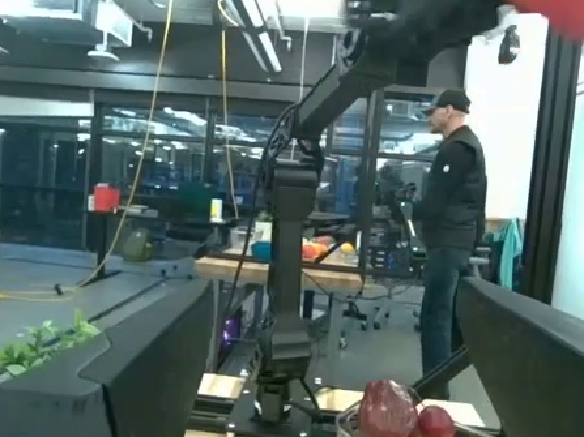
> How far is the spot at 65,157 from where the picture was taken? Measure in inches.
191.1 inches
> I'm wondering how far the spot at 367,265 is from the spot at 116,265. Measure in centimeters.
364.7 centimeters
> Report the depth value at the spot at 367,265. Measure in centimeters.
215.3 centimeters
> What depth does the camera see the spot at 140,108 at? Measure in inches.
187.1 inches
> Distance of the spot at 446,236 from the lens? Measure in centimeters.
199.4 centimeters
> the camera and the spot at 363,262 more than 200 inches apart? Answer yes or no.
No
